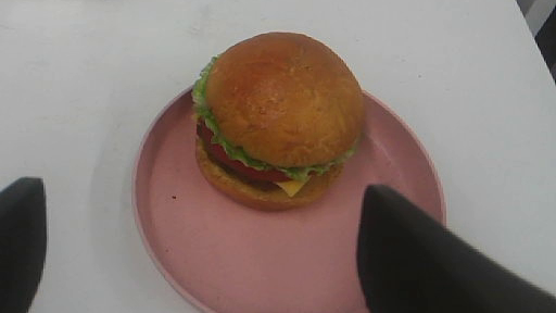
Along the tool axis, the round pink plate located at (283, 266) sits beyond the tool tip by 0.180 m.
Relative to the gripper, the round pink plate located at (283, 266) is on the right.
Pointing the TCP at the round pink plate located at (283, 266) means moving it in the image down.
